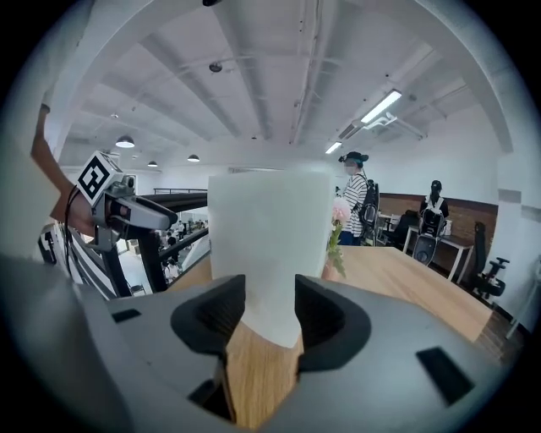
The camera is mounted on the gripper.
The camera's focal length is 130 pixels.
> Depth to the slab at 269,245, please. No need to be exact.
About 0.2 m
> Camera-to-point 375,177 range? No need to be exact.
About 3.5 m
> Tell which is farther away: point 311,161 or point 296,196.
Point 311,161
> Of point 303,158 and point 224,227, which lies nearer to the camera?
Point 224,227
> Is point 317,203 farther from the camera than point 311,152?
Nope
